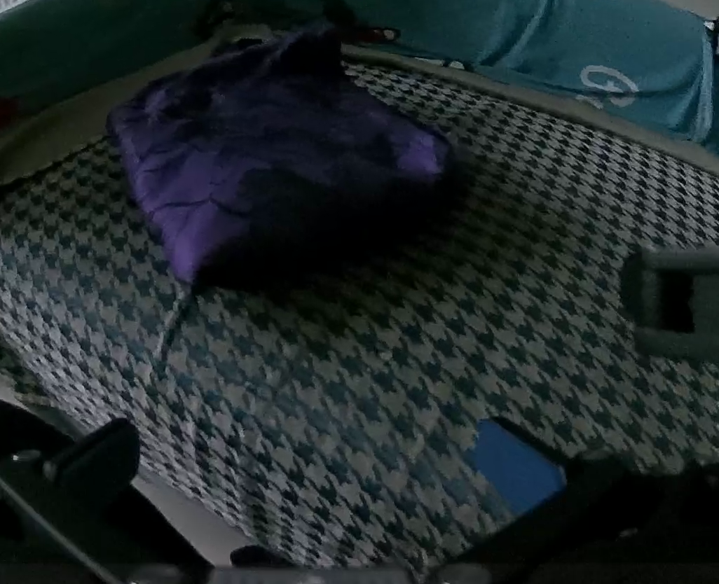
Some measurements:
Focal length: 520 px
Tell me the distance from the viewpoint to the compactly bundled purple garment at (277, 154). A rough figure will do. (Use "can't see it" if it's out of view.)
375 mm
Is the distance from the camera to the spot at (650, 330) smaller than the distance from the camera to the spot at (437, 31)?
Yes
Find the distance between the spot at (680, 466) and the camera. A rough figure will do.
284 mm
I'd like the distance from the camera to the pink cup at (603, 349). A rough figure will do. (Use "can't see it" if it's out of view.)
can't see it
